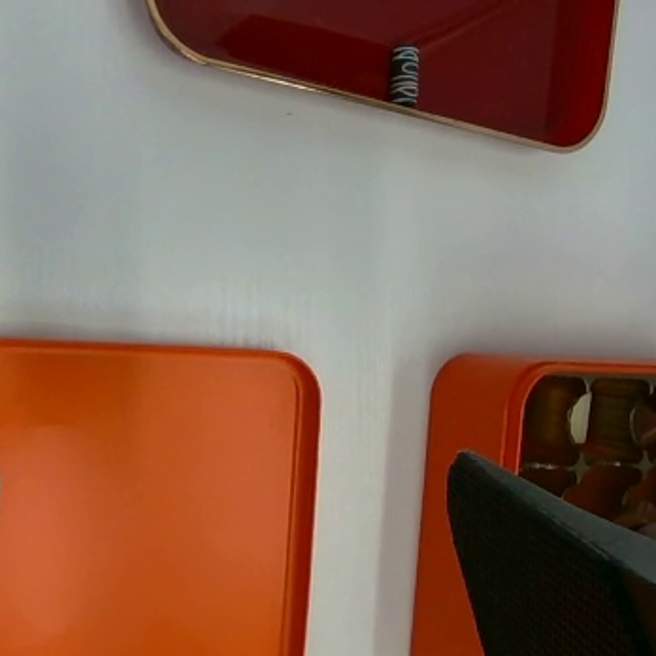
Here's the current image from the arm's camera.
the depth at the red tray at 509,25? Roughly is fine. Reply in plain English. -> Measured from the camera, the red tray at 509,25 is 0.36 meters away.
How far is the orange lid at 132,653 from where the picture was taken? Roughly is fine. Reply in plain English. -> The orange lid at 132,653 sits 0.32 meters from the camera.
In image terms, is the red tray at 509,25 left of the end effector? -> no
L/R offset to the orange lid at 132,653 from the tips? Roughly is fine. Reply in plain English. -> To be in line with the orange lid at 132,653, the fingertips should slide 0.04 meters left.
